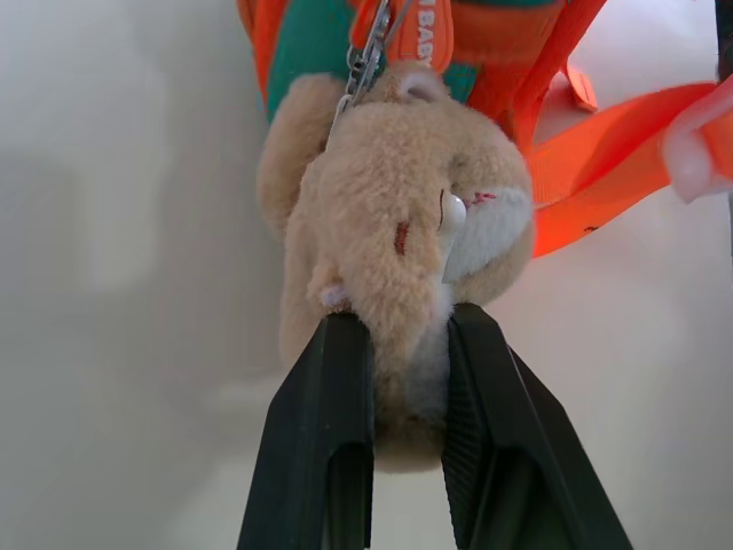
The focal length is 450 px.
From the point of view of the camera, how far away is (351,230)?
3.21 inches

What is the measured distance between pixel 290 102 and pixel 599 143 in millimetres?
116

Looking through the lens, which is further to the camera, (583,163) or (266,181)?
(583,163)

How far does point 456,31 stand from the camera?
11.7 cm

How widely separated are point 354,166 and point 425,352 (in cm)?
3.6

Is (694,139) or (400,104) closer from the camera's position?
(400,104)

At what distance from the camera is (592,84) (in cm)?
27.1

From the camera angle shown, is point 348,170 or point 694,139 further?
point 694,139

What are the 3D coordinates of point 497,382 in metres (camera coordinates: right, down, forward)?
(0.019, 0.016, 0.067)

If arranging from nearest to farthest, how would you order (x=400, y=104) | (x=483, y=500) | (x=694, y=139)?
(x=483, y=500)
(x=400, y=104)
(x=694, y=139)

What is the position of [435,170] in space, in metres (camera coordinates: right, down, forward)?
(0.013, -0.020, 0.086)

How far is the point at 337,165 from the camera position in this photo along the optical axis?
8.7cm

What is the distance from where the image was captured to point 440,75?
0.099m

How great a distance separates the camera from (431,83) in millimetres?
96

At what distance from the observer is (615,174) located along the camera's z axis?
16.5 cm

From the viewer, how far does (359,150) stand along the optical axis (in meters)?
0.086

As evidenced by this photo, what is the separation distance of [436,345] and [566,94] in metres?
0.239

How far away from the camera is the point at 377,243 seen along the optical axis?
0.079 m

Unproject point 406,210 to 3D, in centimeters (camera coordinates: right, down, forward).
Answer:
(0.7, -1.2, 8.1)

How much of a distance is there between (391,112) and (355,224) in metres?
0.025

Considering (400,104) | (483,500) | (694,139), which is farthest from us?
(694,139)
